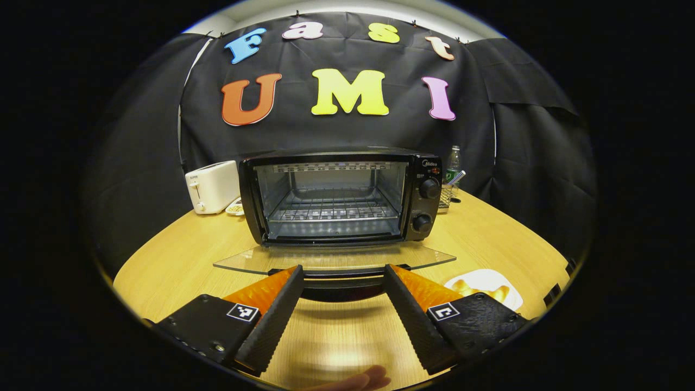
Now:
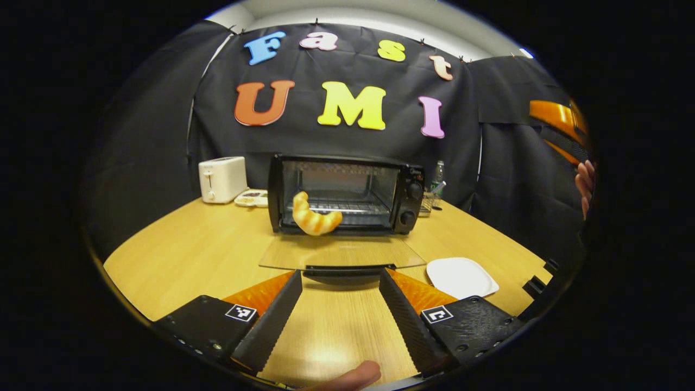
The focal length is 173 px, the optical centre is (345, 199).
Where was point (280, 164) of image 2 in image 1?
[252, 171]
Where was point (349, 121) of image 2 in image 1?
[348, 109]
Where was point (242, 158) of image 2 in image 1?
[232, 163]
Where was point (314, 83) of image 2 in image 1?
[303, 73]
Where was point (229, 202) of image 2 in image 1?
[221, 212]
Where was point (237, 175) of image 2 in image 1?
[227, 181]
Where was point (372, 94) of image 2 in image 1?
[370, 78]
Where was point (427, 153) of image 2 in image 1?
[439, 137]
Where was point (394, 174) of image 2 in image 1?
[401, 167]
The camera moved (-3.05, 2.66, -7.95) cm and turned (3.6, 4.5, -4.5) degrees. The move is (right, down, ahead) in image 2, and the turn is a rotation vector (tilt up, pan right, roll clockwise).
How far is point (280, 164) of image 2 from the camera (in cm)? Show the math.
Match in image 1: (252, 171)
Lens distortion: too large to triangulate
Depth by eye ≈ 30.6 cm
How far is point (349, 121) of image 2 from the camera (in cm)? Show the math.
Match in image 1: (348, 109)
Lens distortion: too large to triangulate
Depth by eye ≈ 73.5 cm
